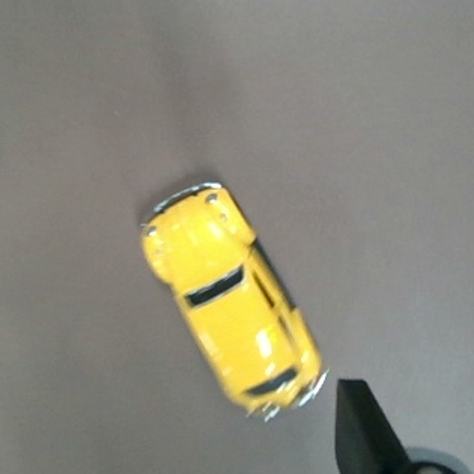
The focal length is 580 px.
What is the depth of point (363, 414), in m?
0.13
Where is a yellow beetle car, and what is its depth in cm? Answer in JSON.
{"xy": [202, 250], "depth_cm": 25.1}
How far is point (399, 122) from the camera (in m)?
0.27
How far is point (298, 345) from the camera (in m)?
0.26
